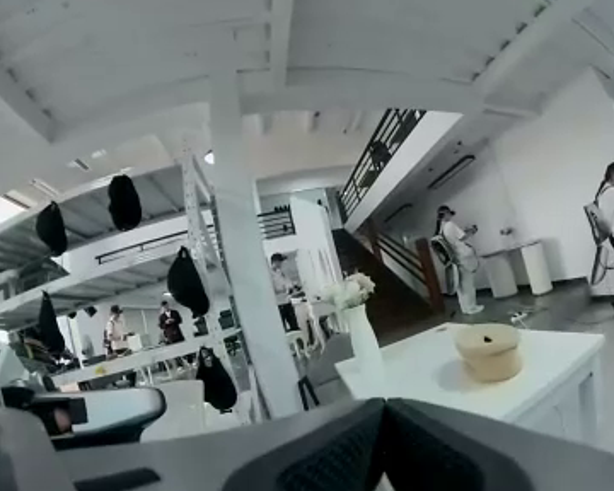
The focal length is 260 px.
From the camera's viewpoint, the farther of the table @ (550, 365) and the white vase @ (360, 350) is the white vase.
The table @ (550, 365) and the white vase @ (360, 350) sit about 0.59 metres from each other.
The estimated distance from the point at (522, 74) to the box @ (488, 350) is 3.16 metres.
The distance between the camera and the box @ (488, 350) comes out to 0.43 metres.
